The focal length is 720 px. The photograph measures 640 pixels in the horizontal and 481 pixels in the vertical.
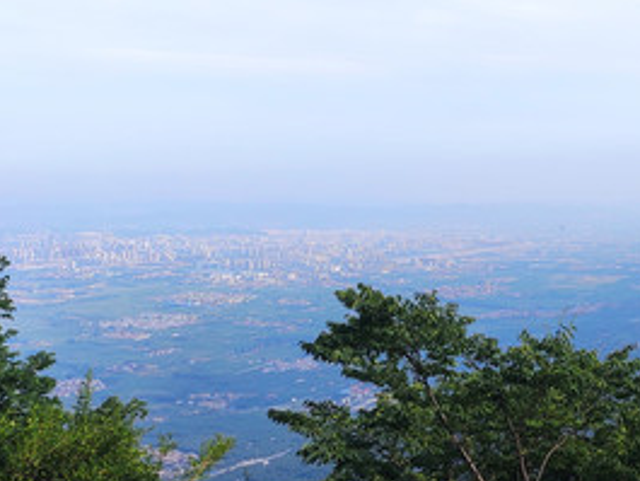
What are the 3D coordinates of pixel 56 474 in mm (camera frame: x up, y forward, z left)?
(-4099, 14417, 4456)

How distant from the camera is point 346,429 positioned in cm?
1267

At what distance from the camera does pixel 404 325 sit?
36.3 feet

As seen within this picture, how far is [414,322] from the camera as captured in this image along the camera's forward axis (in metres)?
11.2

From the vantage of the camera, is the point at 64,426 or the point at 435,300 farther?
the point at 64,426

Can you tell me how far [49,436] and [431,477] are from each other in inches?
290

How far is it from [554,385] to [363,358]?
9.98 ft

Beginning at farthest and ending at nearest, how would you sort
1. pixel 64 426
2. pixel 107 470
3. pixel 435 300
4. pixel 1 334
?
pixel 1 334 > pixel 64 426 > pixel 107 470 > pixel 435 300

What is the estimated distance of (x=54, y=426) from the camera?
52.3ft

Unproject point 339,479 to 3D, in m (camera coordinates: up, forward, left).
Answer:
(-4.50, 14.27, -0.52)

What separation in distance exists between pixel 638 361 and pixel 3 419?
12.8m

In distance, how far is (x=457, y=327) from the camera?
36.8ft

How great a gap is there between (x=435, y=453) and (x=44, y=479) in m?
7.05

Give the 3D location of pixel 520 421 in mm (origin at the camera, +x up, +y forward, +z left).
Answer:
(-2977, 11670, -3356)

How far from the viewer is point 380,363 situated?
1139 centimetres

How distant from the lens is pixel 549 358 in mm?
11456

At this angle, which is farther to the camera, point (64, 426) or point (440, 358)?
point (64, 426)

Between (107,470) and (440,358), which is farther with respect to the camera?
(107,470)

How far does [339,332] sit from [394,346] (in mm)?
944

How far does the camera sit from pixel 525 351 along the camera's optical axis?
37.5 ft

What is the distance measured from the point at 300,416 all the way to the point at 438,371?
2529mm

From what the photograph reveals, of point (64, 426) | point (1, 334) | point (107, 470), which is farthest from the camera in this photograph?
point (1, 334)

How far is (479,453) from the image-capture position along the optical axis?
13.1 metres
